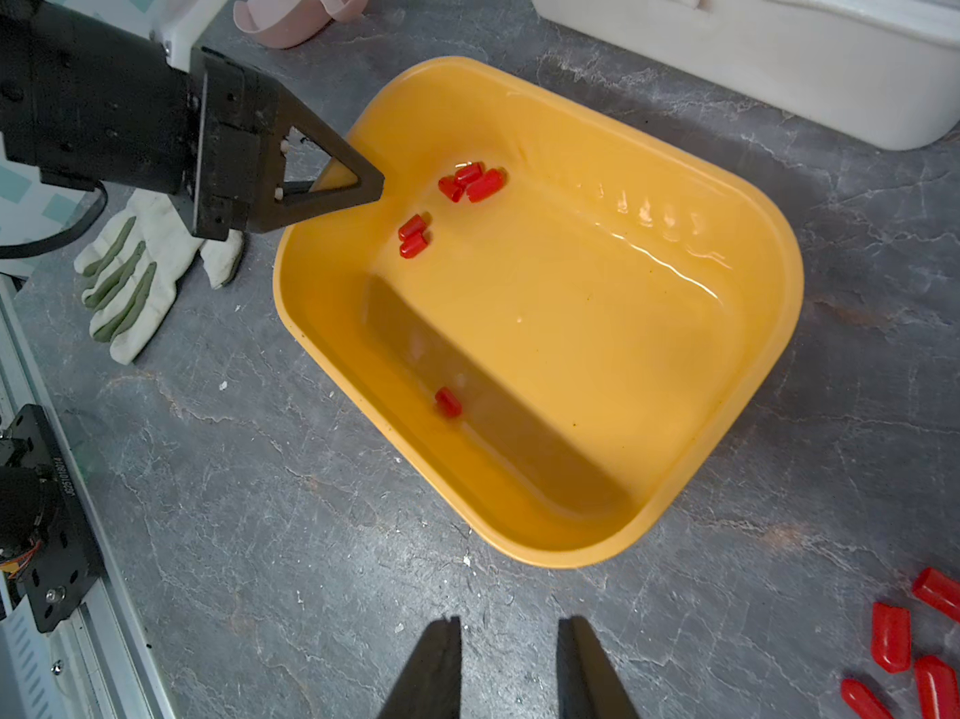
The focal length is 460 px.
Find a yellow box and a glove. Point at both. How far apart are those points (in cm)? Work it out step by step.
Yellow box: at (596, 301), depth ≈ 25.2 cm
Glove: at (134, 264), depth ≈ 41.5 cm
Offset in the image plane ≈ 39.4 cm
Depth offset = 41.5 − 25.2 = 16.3 cm
Distance = √(offset in the image plane² + depth offset²) = √(39.4² + 16.3²) = 42.6 cm
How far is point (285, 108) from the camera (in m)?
0.207
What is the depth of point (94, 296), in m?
0.419
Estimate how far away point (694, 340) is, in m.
0.229
